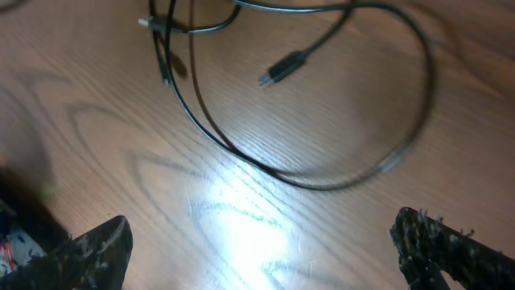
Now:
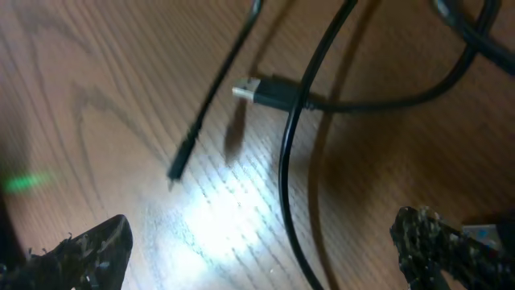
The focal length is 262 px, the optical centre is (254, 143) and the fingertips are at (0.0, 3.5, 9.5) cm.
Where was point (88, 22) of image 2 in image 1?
[63, 65]
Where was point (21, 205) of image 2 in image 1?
[57, 201]
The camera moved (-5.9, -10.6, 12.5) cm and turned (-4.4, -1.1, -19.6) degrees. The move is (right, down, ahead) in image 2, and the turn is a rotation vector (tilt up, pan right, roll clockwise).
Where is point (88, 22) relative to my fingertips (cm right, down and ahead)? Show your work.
In image 1: (63, 65)
Lens distortion: small
Corrected for the turn = (63, 65) rotated by (4.4, 1.1, 19.6) degrees = (105, -17)
Parallax in y = -17 - 22 = -39 px
Pixels from centre = -17 - 143 = -160 px
Depth = (focal length · move down - pixels from centre · move ahead) / parallax = (262 · (-10.6) - (-160) · 12.5) / (-39) = (-2777.2 - (-2000)) / (-39) = -777.2 / (-39) = 19.9 cm
Right of the camera ≈ -12.8 cm
Down from the camera ≈ -9.3 cm
From the fingertips = (right, down, depth) - fingertips = (-12.8, -9.3, 19.9) - (0.0, 3.5, 9.5) = (-12.8, -12.8, 10.4) cm
Would closing now pinch that exact spot? no
